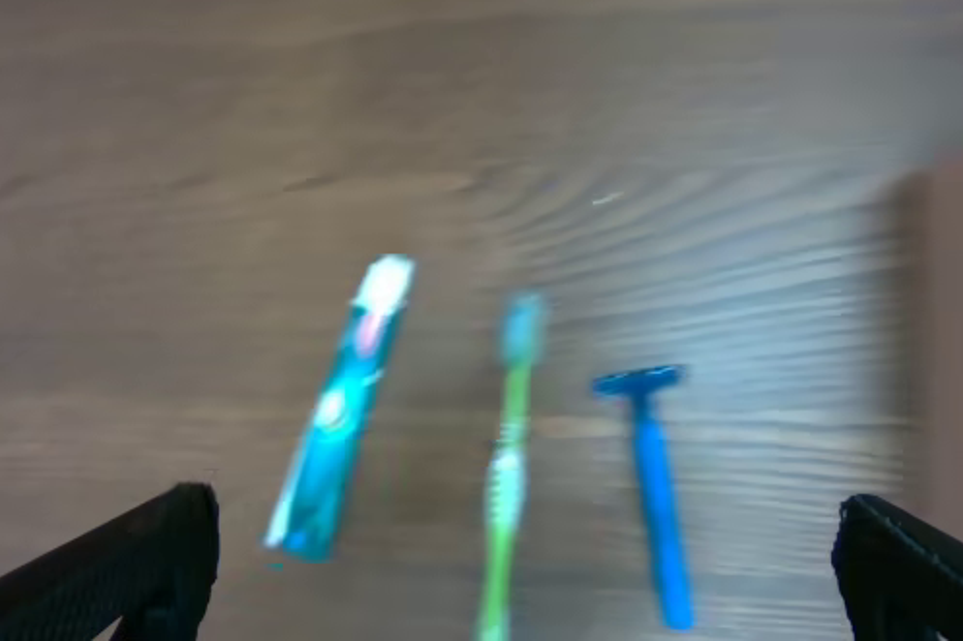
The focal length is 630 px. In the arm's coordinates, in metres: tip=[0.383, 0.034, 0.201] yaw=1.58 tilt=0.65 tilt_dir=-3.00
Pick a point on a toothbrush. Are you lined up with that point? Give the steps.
Toothbrush: at (514, 427)
Going straight down, the gripper lands at: (576, 447)
Error right in the image ≈ -0.030 m
Error up in the image ≈ 0.009 m
Image right, in the arm's axes = (cos(yaw), sin(yaw)) = (cos(1.58), sin(1.58)) = (-0.009, 1.000)
Image up, in the arm's axes = (-sin(yaw), cos(yaw)) = (-1.000, -0.009)
Move = error right * image right + error up * image up = -0.030 * (-0.009, 1.000) + 0.009 * (-1.000, -0.009) = (-0.009, -0.030) m
Target = tip + move = (0.383, 0.034) + (-0.009, -0.030) = (0.374, 0.004) m
Length of the move = sqrt((-0.009)^2 + (-0.030)^2) = 0.031 m
Lined up (within 0.02 m)? 0.031 >= 0.02, so no
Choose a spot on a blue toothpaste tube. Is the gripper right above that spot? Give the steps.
Blue toothpaste tube: at (340, 409)
Going straight down, the gripper lands at: (576, 447)
Error right in the image ≈ -0.112 m
Error up in the image ≈ 0.016 m
Image right, in the arm's axes = (cos(yaw), sin(yaw)) = (cos(1.58), sin(1.58)) = (-0.009, 1.000)
Image up, in the arm's axes = (-sin(yaw), cos(yaw)) = (-1.000, -0.009)
Move = error right * image right + error up * image up = -0.112 * (-0.009, 1.000) + 0.016 * (-1.000, -0.009) = (-0.015, -0.112) m
Target = tip + move = (0.383, 0.034) + (-0.015, -0.112) = (0.368, -0.078) m
Length of the move = sqrt((-0.015)^2 + (-0.112)^2) = 0.113 m
Lined up (within 0.02 m)? 0.113 >= 0.02, so no
